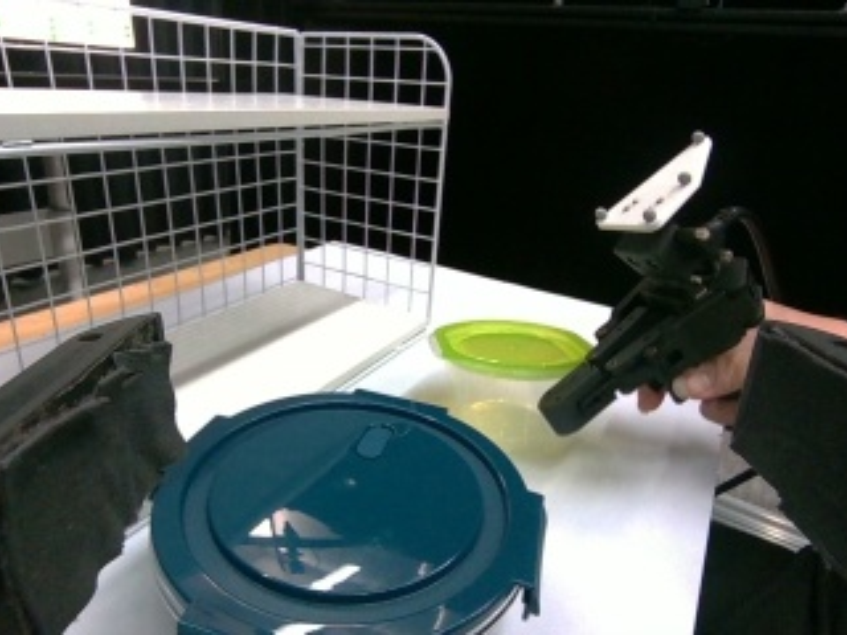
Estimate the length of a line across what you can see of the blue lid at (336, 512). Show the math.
True size: about 14.7 cm
Opposite edges: (151, 514), (540, 510)
Apparent size = sqrt((540 - 151)^2 + (514 - 510)^2) = 389 px
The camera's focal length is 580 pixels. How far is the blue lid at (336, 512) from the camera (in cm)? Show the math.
Depth = focal length * true size / apparent size = 580 * 14.7 / 389 = 21.9 cm
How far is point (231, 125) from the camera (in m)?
0.28
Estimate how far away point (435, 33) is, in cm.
131.6
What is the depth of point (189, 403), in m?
0.37
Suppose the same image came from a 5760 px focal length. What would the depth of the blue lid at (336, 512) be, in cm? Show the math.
Depth = focal length * true size / apparent size = 5760 * 14.7 / 389 = 217.7 cm
